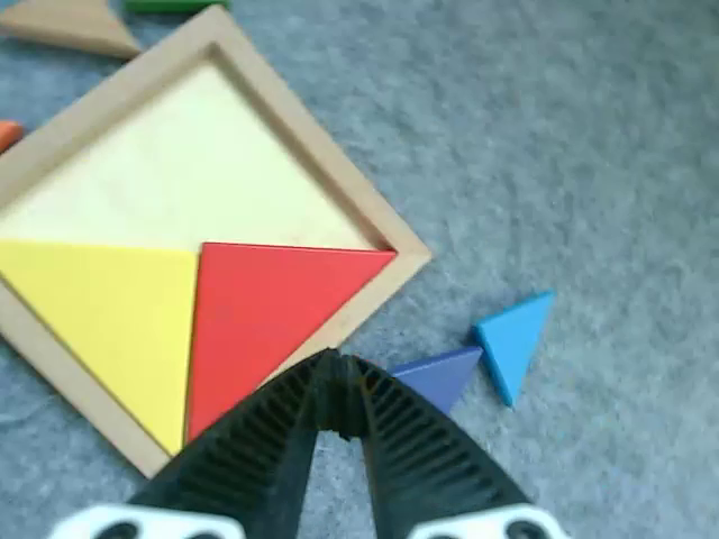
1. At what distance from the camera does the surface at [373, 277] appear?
18.2 centimetres from the camera.
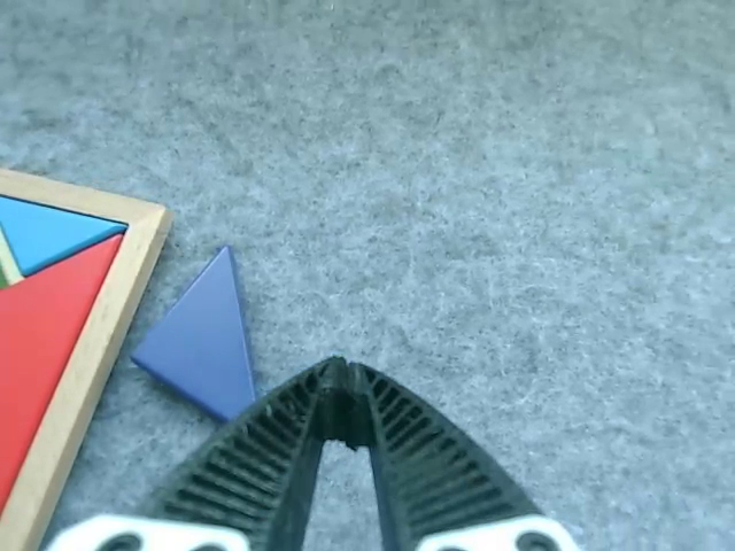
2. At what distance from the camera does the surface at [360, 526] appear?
15.4 centimetres from the camera.
